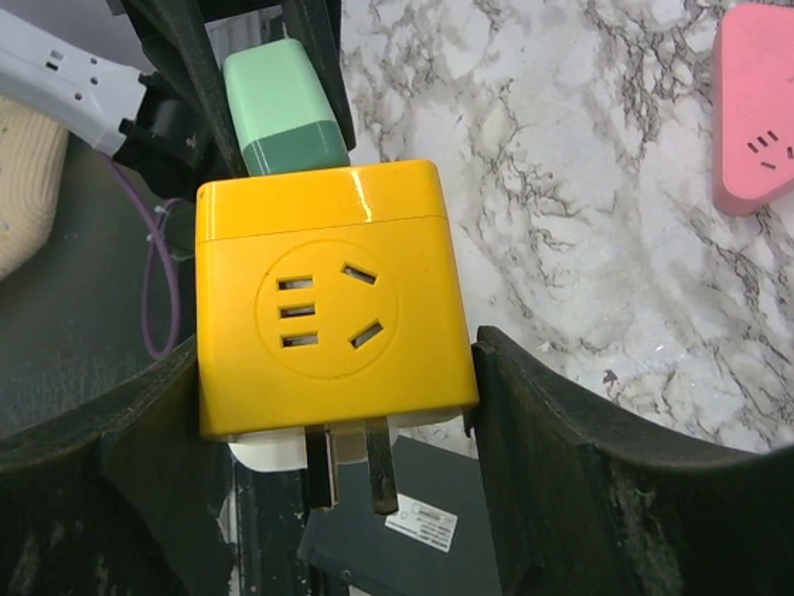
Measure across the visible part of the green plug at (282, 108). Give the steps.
True span ≈ 2.6 cm
Edge pixels: (234, 125), (326, 94)
Span in pixels = √((326 - 234)² + (125 - 94)²) = 97 px
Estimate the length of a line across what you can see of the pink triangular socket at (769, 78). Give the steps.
True span ≈ 13.0 cm
Edge pixels: (769, 4), (769, 203)
Span in pixels = 203 - 4 = 199 px
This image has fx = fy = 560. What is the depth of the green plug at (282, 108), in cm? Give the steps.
Distance from the camera = focal length × true span / span in pixels = 560 × 2.6 / 97 = 15.0 cm
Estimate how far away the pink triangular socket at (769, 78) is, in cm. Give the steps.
Distance from the camera = focal length × true span / span in pixels = 560 × 13.0 / 199 = 36.6 cm
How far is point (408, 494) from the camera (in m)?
0.361
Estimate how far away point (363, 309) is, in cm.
11.8
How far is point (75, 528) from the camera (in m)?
0.066
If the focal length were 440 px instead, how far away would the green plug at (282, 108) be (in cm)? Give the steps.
Distance from the camera = focal length × true span / span in pixels = 440 × 2.6 / 97 = 11.8 cm
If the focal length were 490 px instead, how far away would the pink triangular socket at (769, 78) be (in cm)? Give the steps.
Distance from the camera = focal length × true span / span in pixels = 490 × 13.0 / 199 = 32.0 cm
